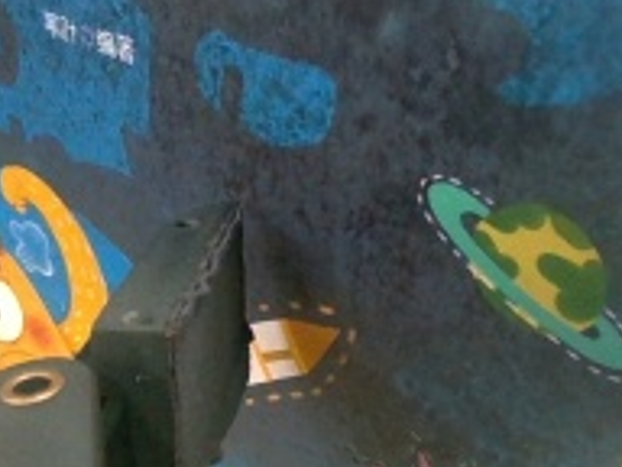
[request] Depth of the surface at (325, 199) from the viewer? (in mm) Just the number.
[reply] 89
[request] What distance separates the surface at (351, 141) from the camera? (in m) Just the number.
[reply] 0.08
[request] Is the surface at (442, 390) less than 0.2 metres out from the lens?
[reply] yes
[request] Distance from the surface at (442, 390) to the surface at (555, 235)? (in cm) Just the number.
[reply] 3
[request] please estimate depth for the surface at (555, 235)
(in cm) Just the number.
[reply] 7
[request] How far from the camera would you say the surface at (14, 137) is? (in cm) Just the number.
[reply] 14
